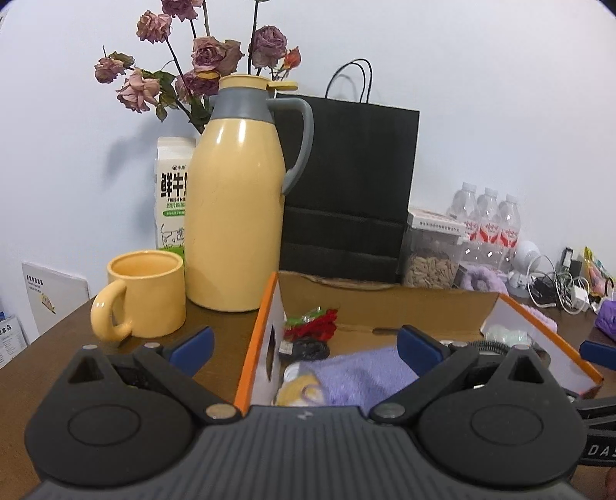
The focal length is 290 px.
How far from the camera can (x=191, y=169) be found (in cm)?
33.7

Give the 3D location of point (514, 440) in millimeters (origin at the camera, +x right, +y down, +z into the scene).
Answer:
(44, 39, 39)

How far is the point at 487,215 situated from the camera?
54.9 cm

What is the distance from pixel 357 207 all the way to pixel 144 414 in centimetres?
46.7

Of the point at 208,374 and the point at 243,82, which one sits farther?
the point at 243,82

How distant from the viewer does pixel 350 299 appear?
0.352m

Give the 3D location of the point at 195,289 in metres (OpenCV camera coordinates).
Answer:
(-0.150, 0.043, 0.368)

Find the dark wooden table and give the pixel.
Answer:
[215,327]

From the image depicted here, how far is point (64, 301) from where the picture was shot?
714 millimetres

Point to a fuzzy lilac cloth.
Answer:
[358, 375]

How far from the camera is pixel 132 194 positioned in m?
0.611

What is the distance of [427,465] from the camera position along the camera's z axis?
0.040m

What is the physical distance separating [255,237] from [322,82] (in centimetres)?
38.7

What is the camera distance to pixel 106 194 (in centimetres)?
61.4

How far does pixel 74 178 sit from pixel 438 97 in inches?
38.12

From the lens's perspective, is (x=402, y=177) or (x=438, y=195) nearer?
(x=402, y=177)

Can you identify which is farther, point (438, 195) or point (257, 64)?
point (438, 195)

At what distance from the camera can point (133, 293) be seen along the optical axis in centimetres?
26.4

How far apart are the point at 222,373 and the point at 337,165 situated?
371mm
